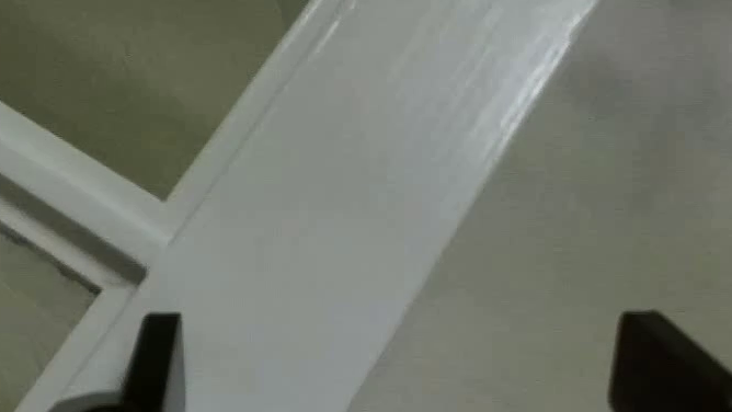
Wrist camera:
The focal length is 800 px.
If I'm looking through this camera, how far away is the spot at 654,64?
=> 18.5 in
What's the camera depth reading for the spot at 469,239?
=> 15.3 in
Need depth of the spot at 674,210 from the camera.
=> 16.6 in
